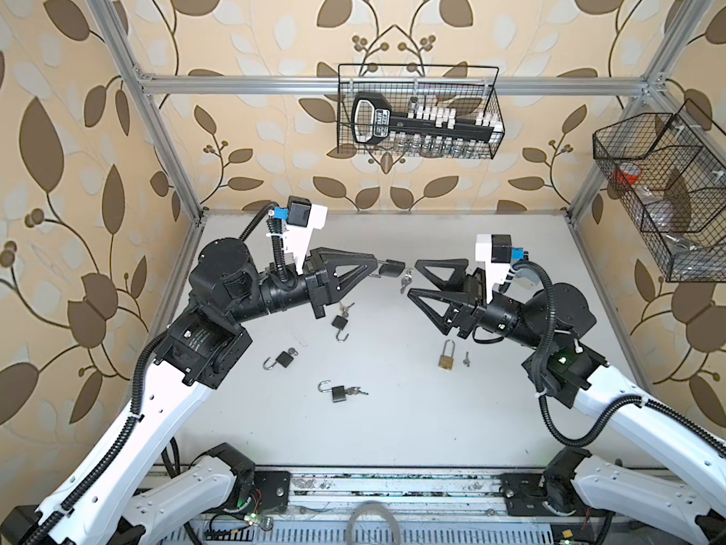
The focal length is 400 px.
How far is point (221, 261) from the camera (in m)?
0.44
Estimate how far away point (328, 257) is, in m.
0.51
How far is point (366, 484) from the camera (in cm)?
77.1
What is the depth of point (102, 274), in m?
0.84
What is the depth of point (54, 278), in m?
0.71
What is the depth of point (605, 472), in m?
0.60
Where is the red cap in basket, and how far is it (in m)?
(629, 173), 0.892 m
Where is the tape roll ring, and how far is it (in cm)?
(372, 506), 74.2 cm
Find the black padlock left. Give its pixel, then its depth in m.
(283, 359), 0.932 m
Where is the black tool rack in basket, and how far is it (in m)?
(420, 127), 0.865 m
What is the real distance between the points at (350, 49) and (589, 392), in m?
0.81
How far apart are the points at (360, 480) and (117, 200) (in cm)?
80.8
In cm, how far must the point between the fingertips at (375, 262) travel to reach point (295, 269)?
11.4
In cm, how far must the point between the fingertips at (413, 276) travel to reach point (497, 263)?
12.3
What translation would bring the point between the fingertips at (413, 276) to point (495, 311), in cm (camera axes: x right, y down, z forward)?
11.2, 4.7, -3.1
